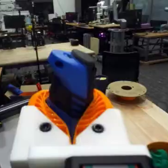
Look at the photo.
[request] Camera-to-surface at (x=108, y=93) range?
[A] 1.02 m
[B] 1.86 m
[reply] [A]
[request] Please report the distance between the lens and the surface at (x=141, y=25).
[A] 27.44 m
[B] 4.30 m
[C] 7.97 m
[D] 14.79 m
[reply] [B]
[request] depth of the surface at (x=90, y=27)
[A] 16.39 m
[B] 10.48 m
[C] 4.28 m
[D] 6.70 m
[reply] [C]
